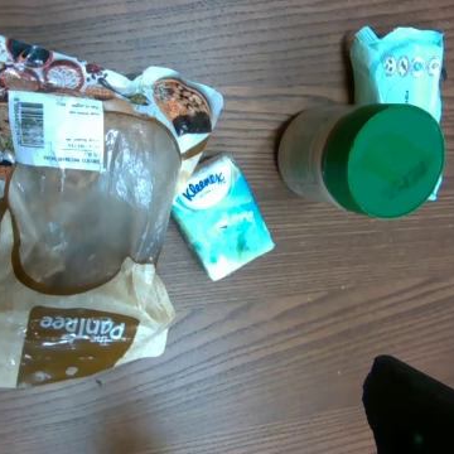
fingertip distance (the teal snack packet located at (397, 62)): 285 millimetres
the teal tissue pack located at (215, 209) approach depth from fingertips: 182 millimetres
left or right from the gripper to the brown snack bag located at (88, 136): left
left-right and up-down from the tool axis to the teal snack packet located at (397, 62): right by 158 millimetres and up by 52 millimetres
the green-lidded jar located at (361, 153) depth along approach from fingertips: 152 millimetres
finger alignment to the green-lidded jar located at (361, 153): right by 108 millimetres and up by 10 millimetres
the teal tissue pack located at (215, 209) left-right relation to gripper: right
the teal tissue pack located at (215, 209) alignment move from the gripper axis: right by 31 millimetres and down by 38 millimetres
